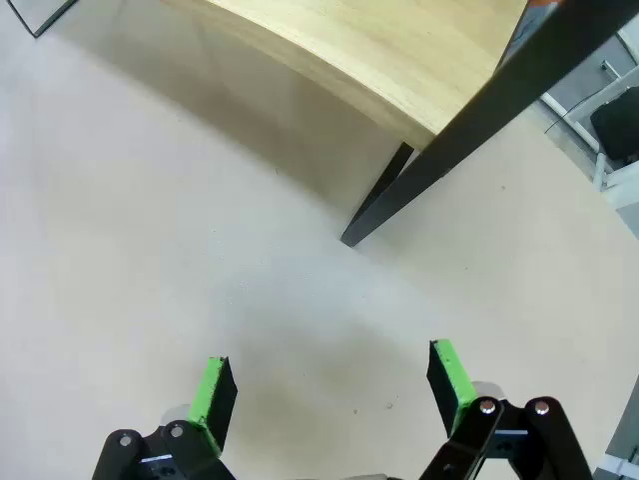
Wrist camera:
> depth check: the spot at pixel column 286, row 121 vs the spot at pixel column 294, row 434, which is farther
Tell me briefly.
the spot at pixel column 286, row 121
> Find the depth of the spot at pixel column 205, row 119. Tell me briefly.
Looks like 0.271 meters.
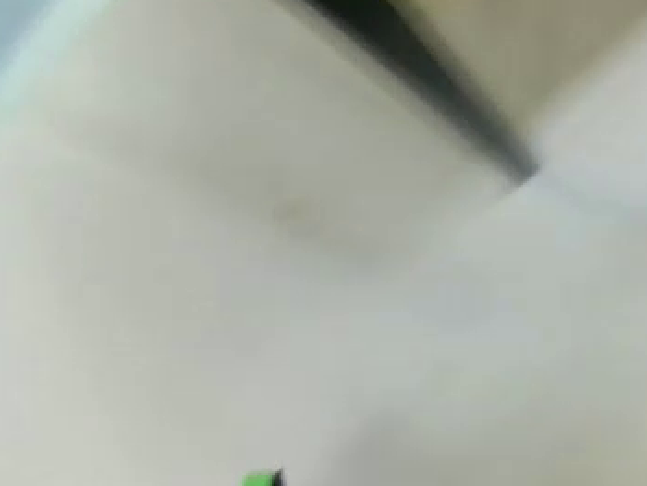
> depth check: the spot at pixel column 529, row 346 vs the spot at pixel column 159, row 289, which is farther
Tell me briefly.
the spot at pixel column 159, row 289
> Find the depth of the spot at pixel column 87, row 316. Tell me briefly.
Looks like 0.315 meters.
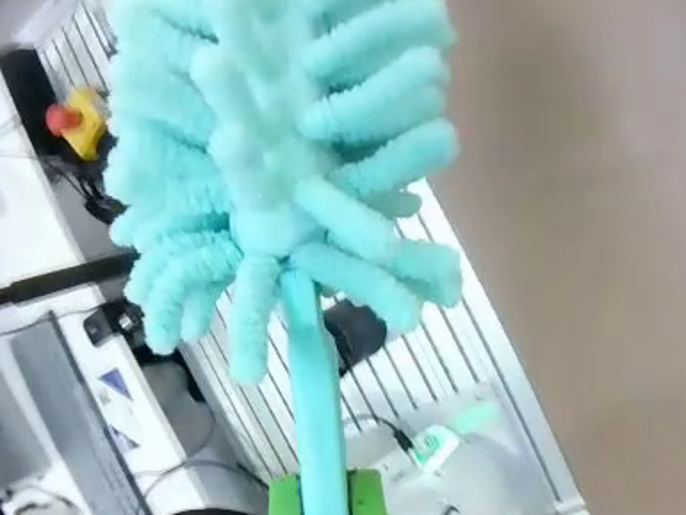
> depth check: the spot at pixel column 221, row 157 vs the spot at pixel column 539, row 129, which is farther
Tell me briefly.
the spot at pixel column 539, row 129
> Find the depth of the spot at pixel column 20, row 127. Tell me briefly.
Looks like 0.845 meters.
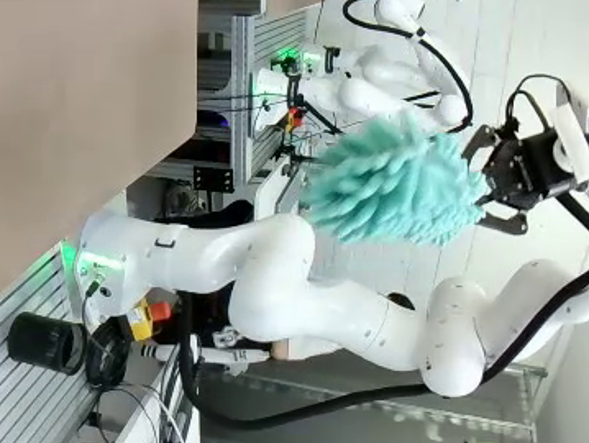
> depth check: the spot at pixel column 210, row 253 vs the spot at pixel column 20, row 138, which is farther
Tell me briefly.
the spot at pixel column 210, row 253
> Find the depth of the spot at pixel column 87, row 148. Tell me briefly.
Looks like 0.749 meters.
